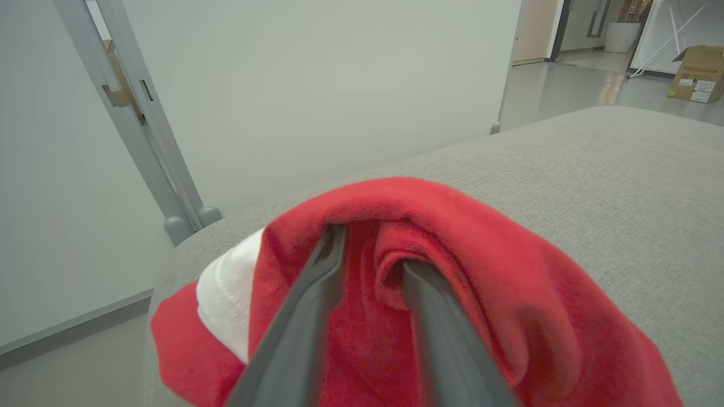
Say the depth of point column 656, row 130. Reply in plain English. Looks like 18.9 in.
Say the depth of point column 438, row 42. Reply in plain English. Looks like 28.0 in.
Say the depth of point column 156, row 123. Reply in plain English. Looks like 20.0 in.
